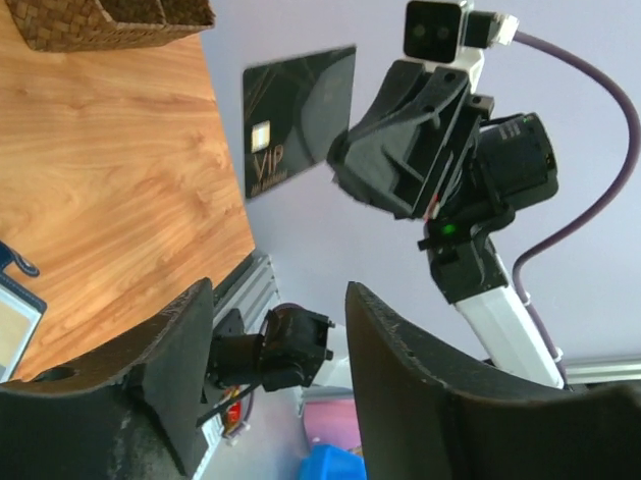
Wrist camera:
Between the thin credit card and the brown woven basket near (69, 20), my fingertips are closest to the thin credit card.
